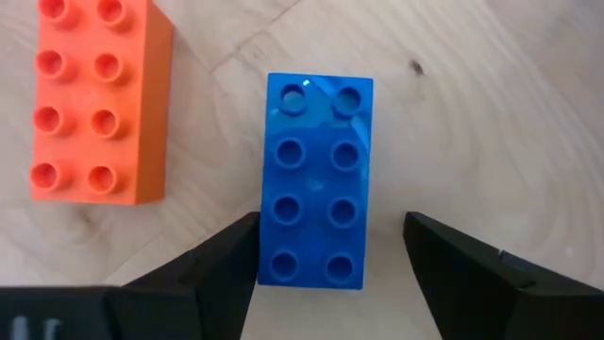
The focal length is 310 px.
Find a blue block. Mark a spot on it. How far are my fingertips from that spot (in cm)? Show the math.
Where the fingertips would meet: pixel (332, 224), depth ≈ 10.9 cm
Blue block: pixel (316, 179), depth ≈ 7.9 cm
Ahead = object depth - fingertip depth = 7.9 - 10.9 = -3.0 cm
Right of the fingertips ≈ -0.7 cm
Down from the fingertips ≈ -1.6 cm
Straight-line distance = sqrt(ahead^2 + right^2 + down^2) = sqrt((-3.0)^2 + (-0.7)^2 + (-1.6)^2) = 3.5 cm
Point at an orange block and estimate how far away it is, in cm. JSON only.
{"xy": [99, 104], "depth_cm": 8.5}
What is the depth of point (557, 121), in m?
0.10
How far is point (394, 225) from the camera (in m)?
0.10
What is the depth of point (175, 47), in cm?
9.4
